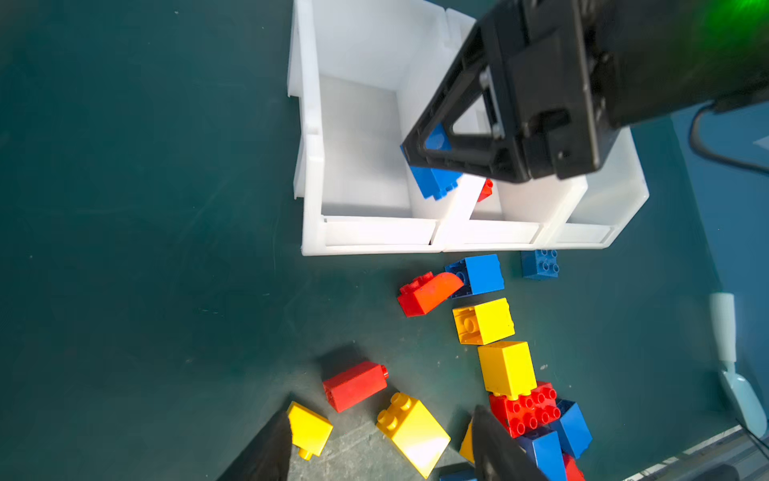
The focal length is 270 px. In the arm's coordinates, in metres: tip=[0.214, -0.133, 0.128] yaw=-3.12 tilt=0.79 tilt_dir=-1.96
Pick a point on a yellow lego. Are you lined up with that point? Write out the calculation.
Yellow lego: pixel (407, 423)
Going straight down, the gripper lands at: (317, 366)
Gap right in the picture ≈ 0.059 m
Gap up in the picture ≈ -0.035 m
Picture right, in the arm's axes = (cos(yaw), sin(yaw)) = (cos(-3.12), sin(-3.12)) = (-1.000, -0.022)
Picture up, in the arm's axes = (-sin(yaw), cos(yaw)) = (0.022, -1.000)
Move = gap right × picture right + gap up × picture up = 0.059 × (-1.000, -0.022) + (-0.035) × (0.022, -1.000) = (-0.060, 0.034) m
New position = tip + move = (0.214, -0.133) + (-0.060, 0.034) = (0.154, -0.099) m
Length of the move = √((-0.060)² + 0.034²) = 0.069 m
Lined up (within 0.02 m)? 0.069 ≥ 0.02, so no
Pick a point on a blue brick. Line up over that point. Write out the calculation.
Blue brick: pixel (479, 271)
Going straight down, the gripper lands at: (317, 366)
Gap right in the picture ≈ 0.134 m
Gap up in the picture ≈ 0.071 m
Picture right, in the arm's axes = (cos(yaw), sin(yaw)) = (cos(-3.12), sin(-3.12)) = (-1.000, -0.022)
Picture up, in the arm's axes = (-sin(yaw), cos(yaw)) = (0.022, -1.000)
Move = gap right × picture right + gap up × picture up = 0.134 × (-1.000, -0.022) + 0.071 × (0.022, -1.000) = (-0.132, -0.074) m
New position = tip + move = (0.214, -0.133) + (-0.132, -0.074) = (0.082, -0.207) m
Length of the move = √((-0.132)² + (-0.074)²) = 0.151 m
Lined up already (within 0.02 m)? 0.151 ≥ 0.02, so no
